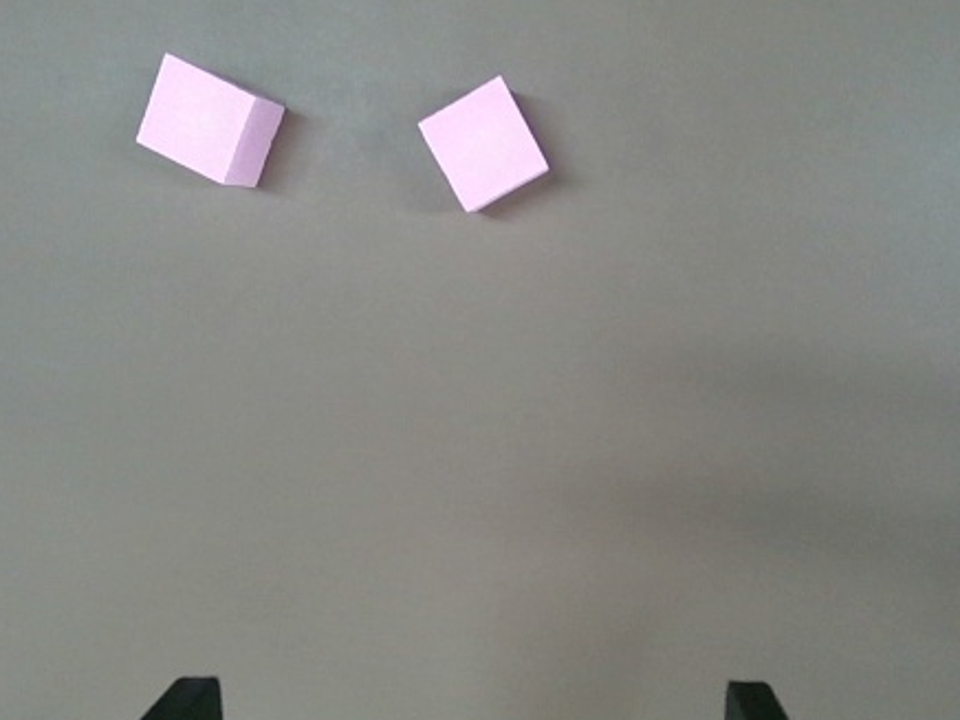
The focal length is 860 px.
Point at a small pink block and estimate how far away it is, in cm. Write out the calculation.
Pixel: (208, 124)
Edges: (189, 166), (227, 82)
Size in pixels = √((227 − 189)² + (166 − 82)²) = 92 px
Actual size ≈ 5.9 cm
Depth = focal length × actual size ÷ size in pixels = 860 × 5.9 ÷ 92 = 55.2 cm
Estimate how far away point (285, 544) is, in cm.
66.9
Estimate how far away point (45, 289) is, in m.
0.633
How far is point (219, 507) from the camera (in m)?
0.665
